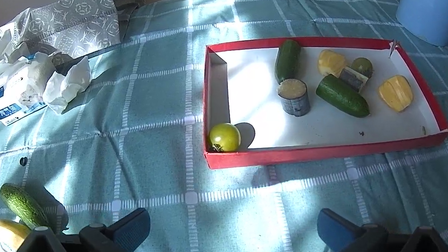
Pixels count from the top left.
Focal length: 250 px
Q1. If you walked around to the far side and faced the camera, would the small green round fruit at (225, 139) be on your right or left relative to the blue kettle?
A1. right

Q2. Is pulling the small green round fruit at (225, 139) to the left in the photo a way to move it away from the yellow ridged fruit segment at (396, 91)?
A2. yes

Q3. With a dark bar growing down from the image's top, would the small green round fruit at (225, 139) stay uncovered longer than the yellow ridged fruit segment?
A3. yes

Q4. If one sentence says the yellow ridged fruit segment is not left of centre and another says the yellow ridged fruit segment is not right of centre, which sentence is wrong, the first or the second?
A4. the second

